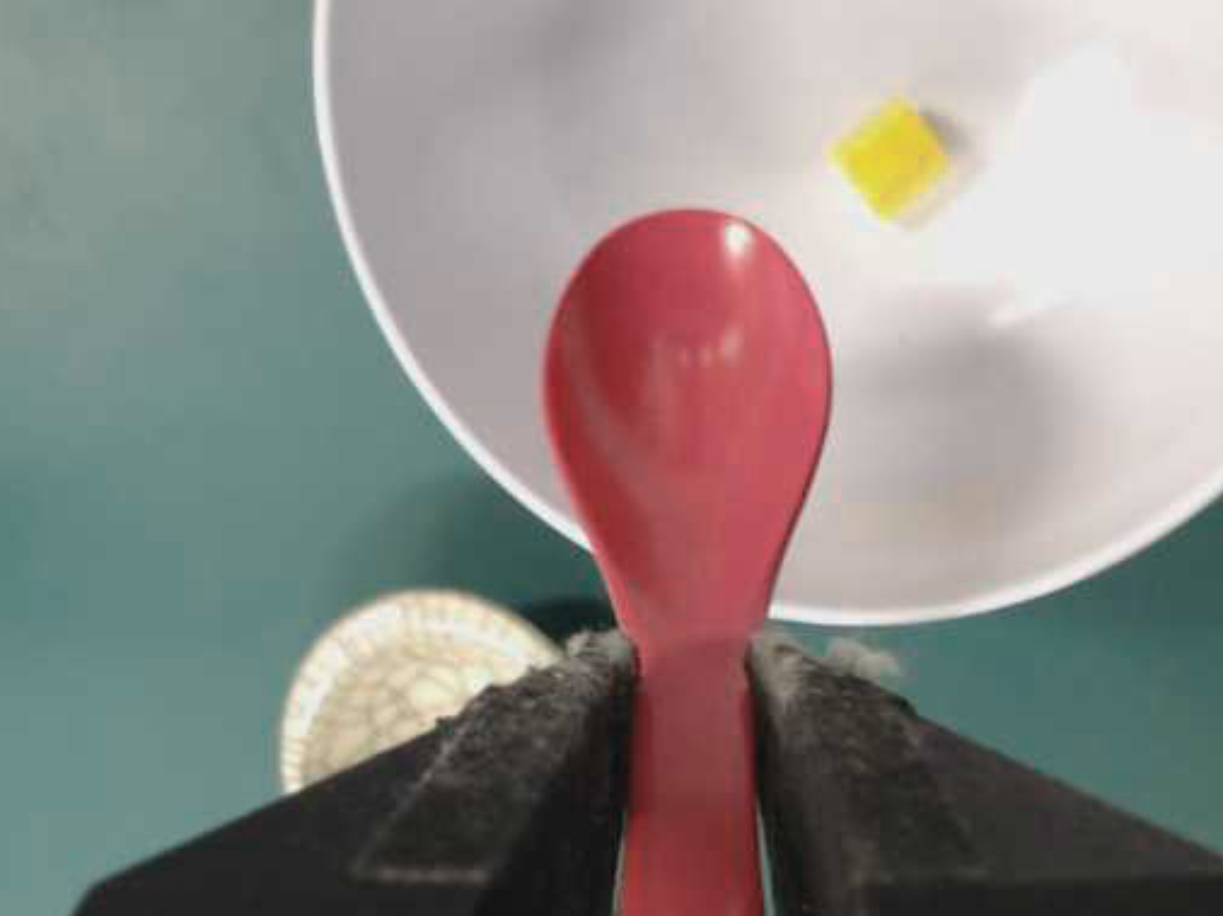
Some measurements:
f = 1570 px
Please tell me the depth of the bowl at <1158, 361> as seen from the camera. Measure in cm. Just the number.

25.3

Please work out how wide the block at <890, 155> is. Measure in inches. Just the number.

0.6

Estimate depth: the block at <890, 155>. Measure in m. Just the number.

0.268

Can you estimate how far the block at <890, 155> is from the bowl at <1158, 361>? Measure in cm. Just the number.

5.8

